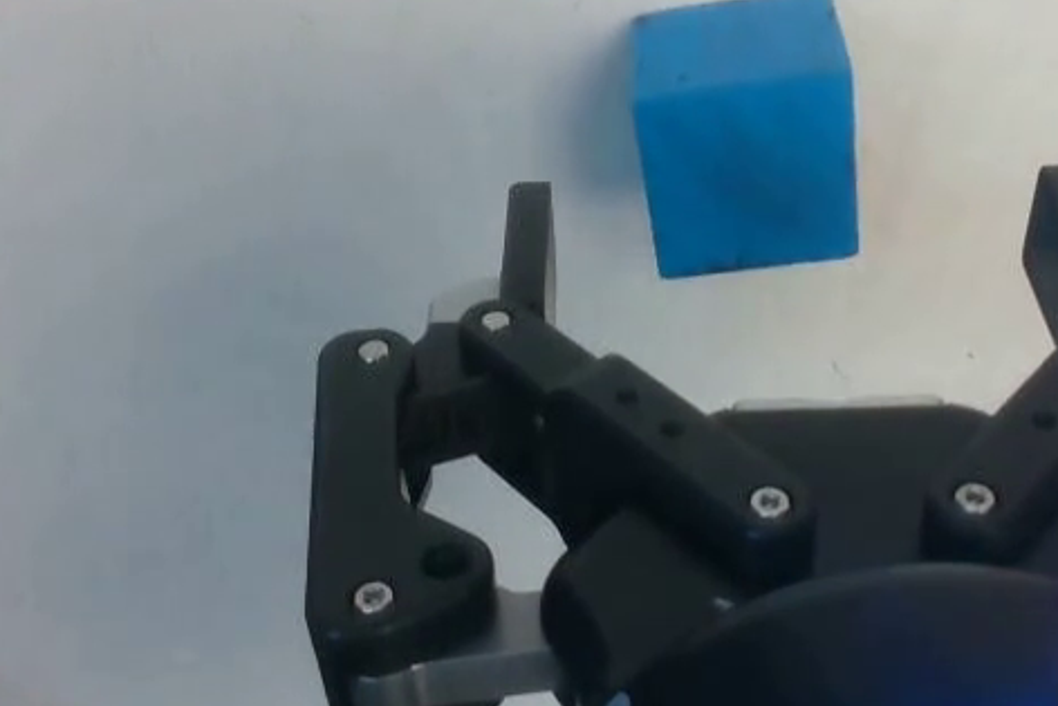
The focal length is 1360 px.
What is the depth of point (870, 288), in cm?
39.6
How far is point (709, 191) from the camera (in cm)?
32.1
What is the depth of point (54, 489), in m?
0.46
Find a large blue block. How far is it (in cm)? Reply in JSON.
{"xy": [745, 128], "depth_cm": 31.0}
